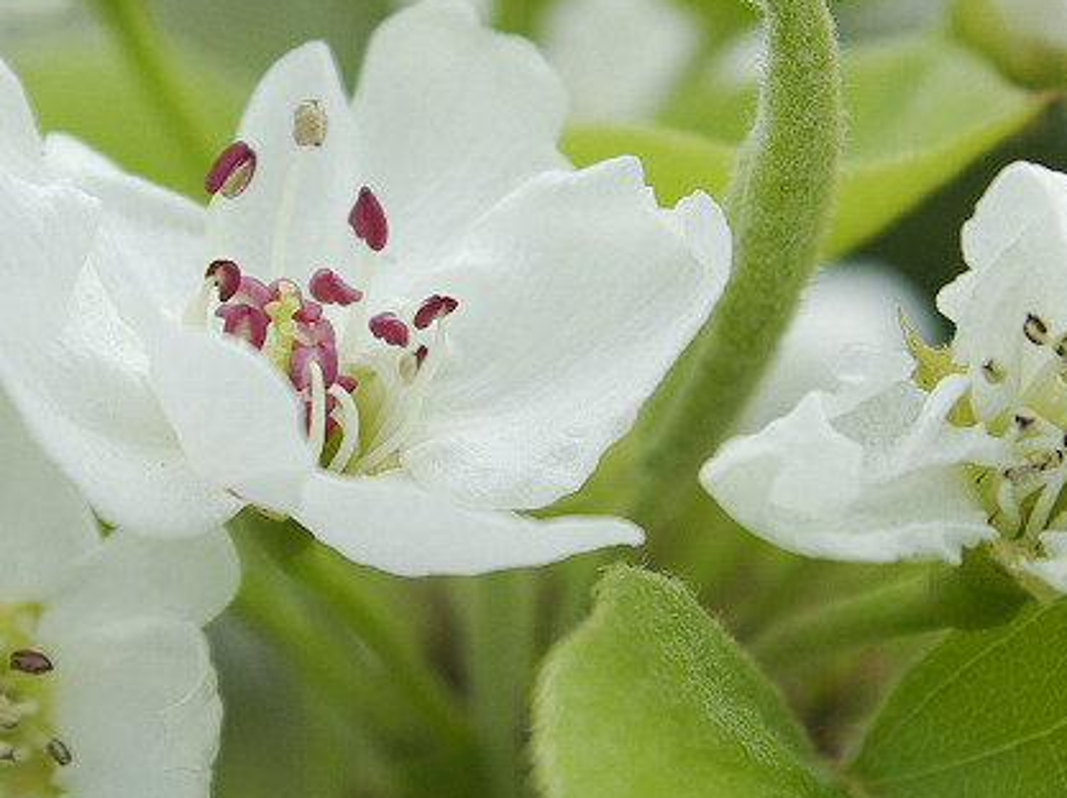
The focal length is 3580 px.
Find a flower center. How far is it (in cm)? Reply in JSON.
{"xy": [328, 323], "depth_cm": 14.6}
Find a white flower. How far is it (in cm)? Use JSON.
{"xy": [316, 292], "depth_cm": 14.7}
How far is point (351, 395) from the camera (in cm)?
14.5
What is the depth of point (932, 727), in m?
0.142
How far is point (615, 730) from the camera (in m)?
0.130
